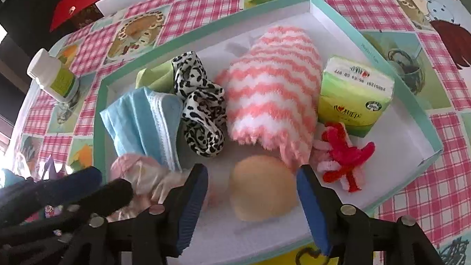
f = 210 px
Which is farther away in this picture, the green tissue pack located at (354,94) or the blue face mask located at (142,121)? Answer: Probably the blue face mask.
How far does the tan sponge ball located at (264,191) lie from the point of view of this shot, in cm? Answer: Depth: 11.9 centimeters.
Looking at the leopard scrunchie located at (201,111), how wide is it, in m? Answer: Just about 0.032 meters.
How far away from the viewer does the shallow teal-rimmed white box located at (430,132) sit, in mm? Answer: Depth: 130 millimeters.
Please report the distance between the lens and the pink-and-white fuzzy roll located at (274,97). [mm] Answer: The depth is 137 millimeters.
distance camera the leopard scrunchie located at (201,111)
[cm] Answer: 14.5 centimeters from the camera.
